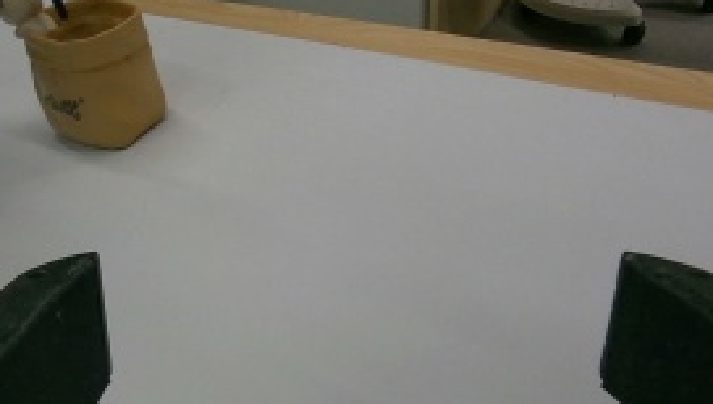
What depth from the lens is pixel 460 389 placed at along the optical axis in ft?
0.722

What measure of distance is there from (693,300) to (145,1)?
2.220 feet

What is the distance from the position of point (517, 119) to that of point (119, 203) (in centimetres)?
24.9

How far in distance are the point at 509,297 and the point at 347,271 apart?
7.4cm

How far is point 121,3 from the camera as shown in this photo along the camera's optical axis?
0.366 m

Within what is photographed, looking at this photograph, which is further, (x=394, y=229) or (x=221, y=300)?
(x=394, y=229)

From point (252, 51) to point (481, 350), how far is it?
0.334m

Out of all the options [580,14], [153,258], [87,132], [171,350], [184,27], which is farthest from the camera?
[580,14]

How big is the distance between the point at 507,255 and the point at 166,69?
321 mm

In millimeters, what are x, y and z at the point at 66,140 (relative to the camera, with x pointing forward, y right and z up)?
(383, -202, 43)

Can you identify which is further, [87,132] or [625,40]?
[625,40]

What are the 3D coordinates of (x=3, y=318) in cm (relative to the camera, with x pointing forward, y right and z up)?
(6.6, -4.4, -1.5)

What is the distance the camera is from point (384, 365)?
0.230 m

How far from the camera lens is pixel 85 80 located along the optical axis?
1.107ft

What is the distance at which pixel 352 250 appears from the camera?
28.3cm

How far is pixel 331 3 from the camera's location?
159.8cm

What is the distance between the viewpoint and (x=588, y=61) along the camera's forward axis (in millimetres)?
470

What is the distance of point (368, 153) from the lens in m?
0.350

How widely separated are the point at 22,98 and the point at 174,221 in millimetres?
232

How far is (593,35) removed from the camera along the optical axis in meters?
1.872

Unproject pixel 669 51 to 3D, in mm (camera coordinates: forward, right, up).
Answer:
(1768, 902, 433)

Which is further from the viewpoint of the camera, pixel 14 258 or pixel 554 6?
pixel 554 6

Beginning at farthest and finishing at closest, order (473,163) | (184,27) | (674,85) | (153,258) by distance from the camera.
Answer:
(184,27)
(674,85)
(473,163)
(153,258)
